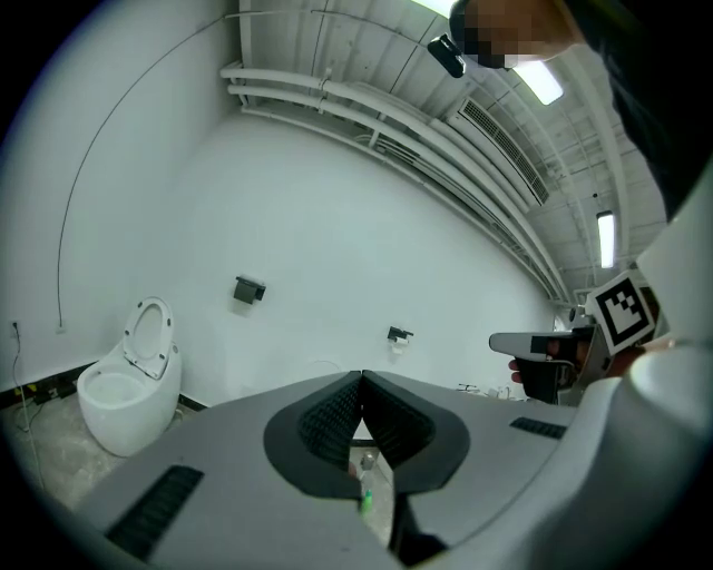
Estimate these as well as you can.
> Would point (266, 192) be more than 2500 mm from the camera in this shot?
no
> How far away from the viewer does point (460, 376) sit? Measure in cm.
I'd say 146.7 cm.
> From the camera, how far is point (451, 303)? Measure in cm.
That's 147.4 cm.
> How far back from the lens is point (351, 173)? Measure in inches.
The camera is 50.0 in from point (351, 173).
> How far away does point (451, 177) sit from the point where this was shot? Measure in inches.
It's roughly 49.8 in from the lens.
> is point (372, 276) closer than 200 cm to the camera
yes
